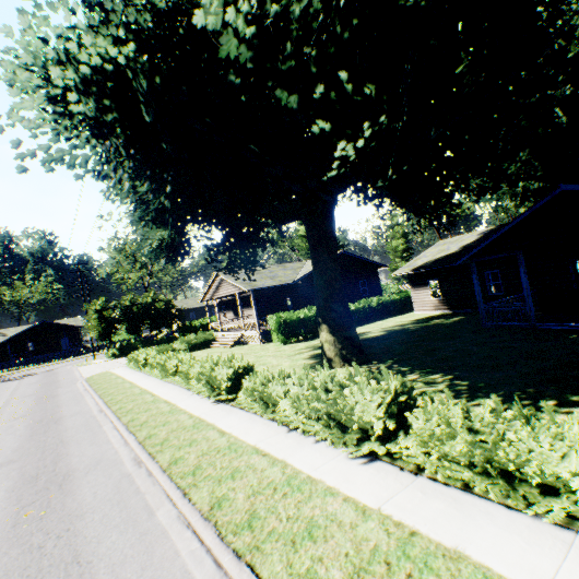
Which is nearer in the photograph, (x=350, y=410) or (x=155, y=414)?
(x=350, y=410)

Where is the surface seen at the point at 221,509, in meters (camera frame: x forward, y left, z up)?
(6.17, 1.17, -3.84)

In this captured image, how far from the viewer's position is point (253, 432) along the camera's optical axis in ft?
31.1

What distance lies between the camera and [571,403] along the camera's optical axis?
25.0ft

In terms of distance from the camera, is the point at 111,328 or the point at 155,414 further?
the point at 111,328

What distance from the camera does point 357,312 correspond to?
28.9 meters

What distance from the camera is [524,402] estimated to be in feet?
26.8

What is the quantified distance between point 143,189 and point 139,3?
6.05 m

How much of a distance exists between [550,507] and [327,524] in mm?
3011

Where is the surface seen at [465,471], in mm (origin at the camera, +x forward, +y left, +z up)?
(5487, -2821, -2904)

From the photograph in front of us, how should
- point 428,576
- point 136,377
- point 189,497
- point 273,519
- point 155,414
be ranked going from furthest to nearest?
point 136,377 > point 155,414 > point 189,497 > point 273,519 > point 428,576

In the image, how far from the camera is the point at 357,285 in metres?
34.6

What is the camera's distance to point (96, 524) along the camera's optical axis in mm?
6711

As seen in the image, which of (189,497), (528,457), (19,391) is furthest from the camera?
(19,391)

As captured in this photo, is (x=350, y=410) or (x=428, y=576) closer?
(x=428, y=576)

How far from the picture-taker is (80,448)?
37.1 ft

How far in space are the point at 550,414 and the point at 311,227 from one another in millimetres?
11817

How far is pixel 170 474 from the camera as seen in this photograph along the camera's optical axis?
793 cm

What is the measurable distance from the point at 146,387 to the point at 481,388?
16041mm

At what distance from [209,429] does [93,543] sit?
170 inches

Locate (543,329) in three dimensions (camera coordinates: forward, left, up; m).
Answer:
(15.03, -11.25, -1.78)

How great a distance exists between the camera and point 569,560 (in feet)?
12.4

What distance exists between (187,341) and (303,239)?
22031mm
